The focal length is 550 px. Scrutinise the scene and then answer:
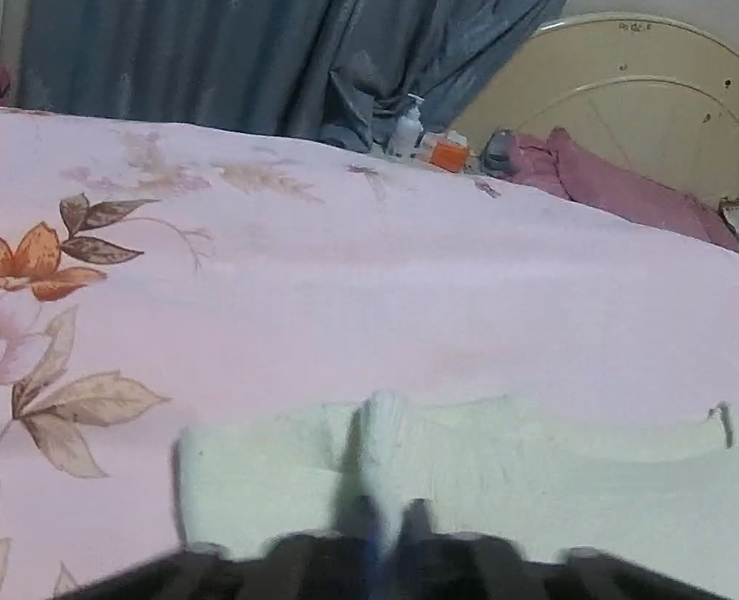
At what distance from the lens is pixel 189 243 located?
0.745 ft

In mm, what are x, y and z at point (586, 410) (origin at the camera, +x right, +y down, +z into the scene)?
(101, 50, 235)

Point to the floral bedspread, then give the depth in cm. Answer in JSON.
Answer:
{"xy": [334, 298], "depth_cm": 23.5}

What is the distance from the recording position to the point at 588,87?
1.482 metres

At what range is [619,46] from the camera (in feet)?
4.605

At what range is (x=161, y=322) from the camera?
18.8 cm

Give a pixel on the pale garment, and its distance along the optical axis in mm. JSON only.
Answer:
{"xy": [590, 495], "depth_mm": 179}

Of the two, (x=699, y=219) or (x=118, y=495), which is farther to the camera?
(x=699, y=219)

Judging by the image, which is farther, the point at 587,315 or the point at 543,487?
the point at 587,315

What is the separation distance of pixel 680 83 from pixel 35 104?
1.900 meters

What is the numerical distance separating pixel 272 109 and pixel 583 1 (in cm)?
93.4

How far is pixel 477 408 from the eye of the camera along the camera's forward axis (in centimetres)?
20.2

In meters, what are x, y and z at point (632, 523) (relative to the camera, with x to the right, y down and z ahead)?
(0.099, 0.082, 0.174)

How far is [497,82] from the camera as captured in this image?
4.724 feet

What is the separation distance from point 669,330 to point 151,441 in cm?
32.7

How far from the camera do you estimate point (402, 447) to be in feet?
0.552

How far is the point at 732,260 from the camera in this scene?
523mm

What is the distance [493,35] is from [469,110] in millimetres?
247

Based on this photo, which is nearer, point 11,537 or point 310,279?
point 11,537
